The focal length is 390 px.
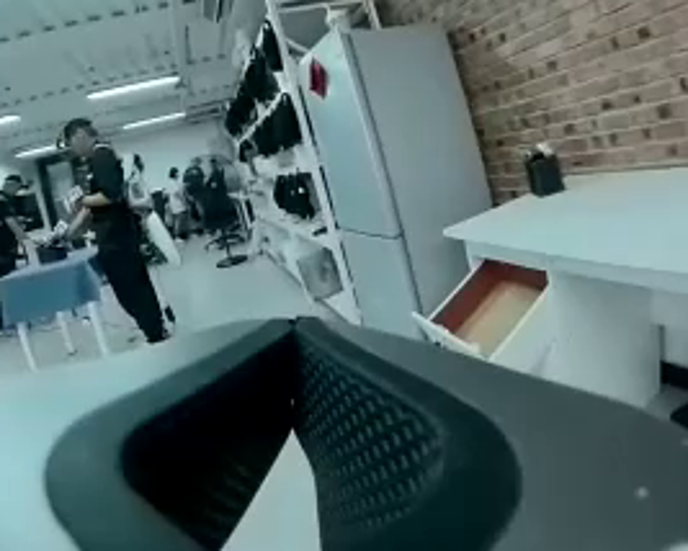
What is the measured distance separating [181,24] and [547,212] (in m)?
3.861

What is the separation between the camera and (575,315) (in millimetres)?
978

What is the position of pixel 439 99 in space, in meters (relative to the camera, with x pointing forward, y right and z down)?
(1.501, 0.418, -0.712)

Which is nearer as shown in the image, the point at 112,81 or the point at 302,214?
the point at 302,214

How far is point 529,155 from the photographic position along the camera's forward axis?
120.7 centimetres

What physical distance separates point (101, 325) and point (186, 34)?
3217 millimetres

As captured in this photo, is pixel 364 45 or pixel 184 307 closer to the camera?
pixel 364 45

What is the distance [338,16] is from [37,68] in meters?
3.969

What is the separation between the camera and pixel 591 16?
3.131 feet

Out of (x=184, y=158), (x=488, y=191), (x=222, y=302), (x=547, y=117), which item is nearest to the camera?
(x=547, y=117)

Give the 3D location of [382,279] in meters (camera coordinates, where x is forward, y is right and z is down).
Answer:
(1.742, 0.167, 0.019)

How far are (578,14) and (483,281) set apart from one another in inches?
36.36

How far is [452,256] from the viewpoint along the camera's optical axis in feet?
5.401

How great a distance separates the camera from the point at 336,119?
1.549m

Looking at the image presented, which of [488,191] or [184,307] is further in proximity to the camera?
[184,307]

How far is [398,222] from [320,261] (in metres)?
1.109

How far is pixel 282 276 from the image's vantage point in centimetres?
381.0

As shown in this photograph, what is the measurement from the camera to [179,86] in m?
4.069

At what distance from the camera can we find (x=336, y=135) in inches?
63.32

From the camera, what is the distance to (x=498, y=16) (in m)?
1.257

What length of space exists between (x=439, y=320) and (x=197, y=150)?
4.385m

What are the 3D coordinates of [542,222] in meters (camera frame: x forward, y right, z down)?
(1.008, 0.531, -0.115)

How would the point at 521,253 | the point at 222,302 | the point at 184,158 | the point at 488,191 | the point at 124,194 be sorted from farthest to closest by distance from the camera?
the point at 184,158
the point at 222,302
the point at 124,194
the point at 488,191
the point at 521,253
